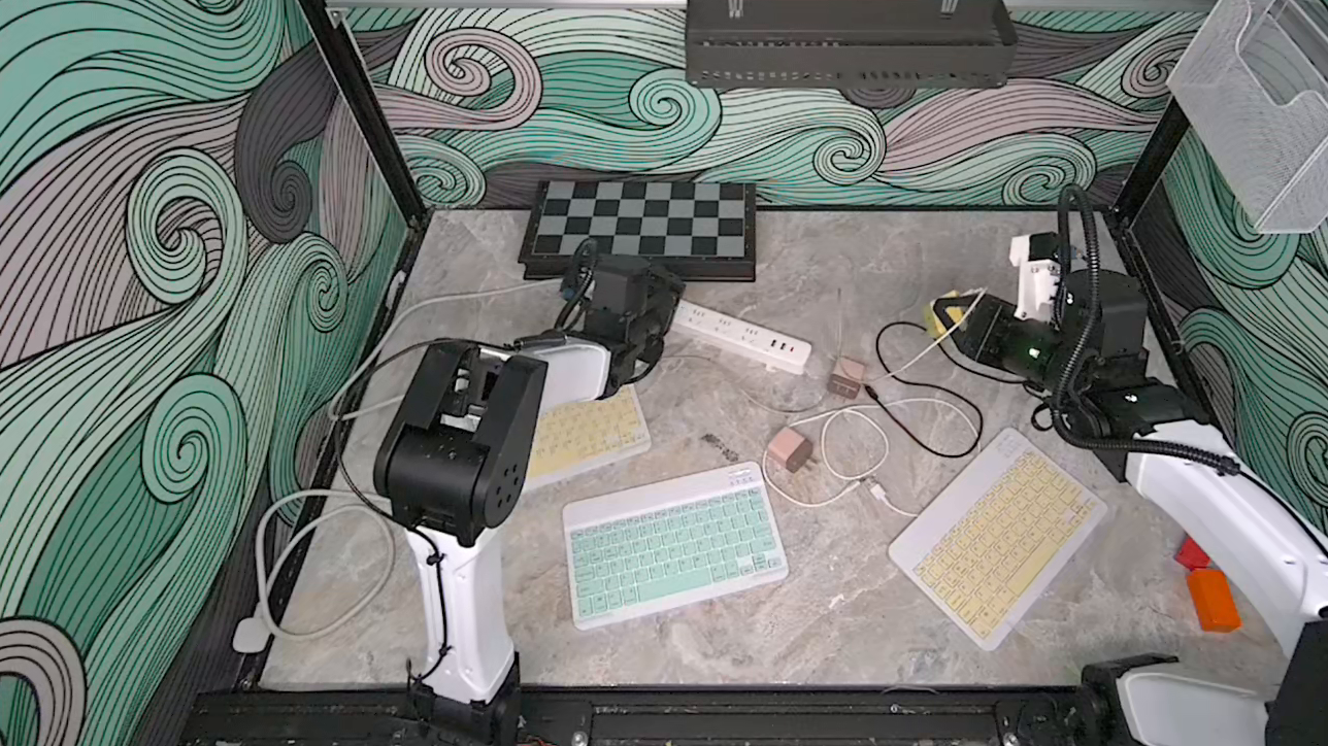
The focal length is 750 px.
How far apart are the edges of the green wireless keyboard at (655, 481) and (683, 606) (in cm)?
14.7
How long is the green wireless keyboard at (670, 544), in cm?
24.9
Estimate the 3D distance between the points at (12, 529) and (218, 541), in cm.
24.6
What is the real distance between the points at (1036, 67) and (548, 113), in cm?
72.3
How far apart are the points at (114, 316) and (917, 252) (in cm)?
99.4
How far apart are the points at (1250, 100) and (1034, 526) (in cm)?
53.7
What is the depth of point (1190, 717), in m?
0.564
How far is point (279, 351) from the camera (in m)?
0.924
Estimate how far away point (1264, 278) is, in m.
0.965
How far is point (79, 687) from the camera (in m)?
0.642
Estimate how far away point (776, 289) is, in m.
1.142
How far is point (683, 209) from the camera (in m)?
1.194
